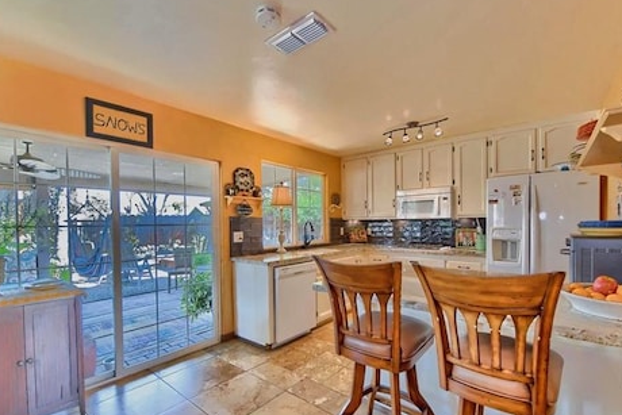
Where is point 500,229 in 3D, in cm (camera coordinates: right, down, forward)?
(201, 24, 303)

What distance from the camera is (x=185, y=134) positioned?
9.86 ft

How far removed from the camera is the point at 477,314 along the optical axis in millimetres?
930

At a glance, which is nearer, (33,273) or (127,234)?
(33,273)

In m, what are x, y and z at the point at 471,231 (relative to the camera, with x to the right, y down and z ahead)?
(2.16, 0.34, 3.86)

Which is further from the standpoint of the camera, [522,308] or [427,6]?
[427,6]

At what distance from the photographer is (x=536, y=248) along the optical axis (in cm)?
278

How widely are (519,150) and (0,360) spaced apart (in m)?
4.61

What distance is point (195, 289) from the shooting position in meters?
3.11

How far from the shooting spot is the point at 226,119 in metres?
3.24

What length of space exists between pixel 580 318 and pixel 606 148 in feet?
2.65

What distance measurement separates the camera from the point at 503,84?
91.7 inches

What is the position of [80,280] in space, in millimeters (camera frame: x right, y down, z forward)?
(-1803, 591, 2441)

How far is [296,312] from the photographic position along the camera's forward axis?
3181 mm

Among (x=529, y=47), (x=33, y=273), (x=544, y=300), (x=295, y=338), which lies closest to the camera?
(x=544, y=300)

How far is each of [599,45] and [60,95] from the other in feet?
11.7

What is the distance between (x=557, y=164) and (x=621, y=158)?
1.76m

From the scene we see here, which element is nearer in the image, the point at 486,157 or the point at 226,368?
the point at 226,368

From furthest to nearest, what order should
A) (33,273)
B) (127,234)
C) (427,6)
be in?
(127,234) → (33,273) → (427,6)

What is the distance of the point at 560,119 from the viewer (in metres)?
2.99

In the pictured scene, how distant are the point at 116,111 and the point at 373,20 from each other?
2122mm

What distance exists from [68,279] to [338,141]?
3.08 metres

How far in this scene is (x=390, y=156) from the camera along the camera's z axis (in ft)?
14.1
